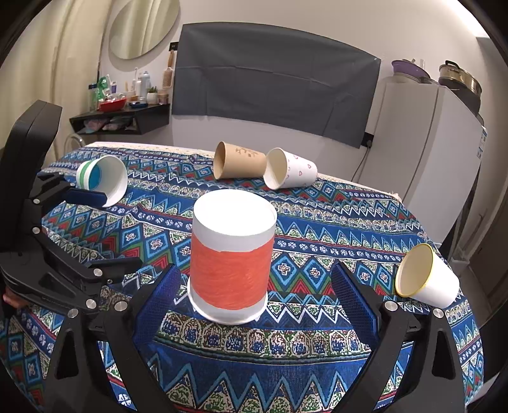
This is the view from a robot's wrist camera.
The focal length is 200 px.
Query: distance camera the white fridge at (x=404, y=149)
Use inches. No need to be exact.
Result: It's 26 in away.
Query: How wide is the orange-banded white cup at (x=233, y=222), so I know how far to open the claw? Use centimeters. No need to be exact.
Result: The orange-banded white cup at (x=233, y=222): about 5 cm.
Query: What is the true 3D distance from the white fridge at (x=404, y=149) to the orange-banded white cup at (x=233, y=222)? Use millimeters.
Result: I'd say 935 mm.
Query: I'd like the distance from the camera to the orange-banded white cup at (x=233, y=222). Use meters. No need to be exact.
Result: Maybe 0.11 m.
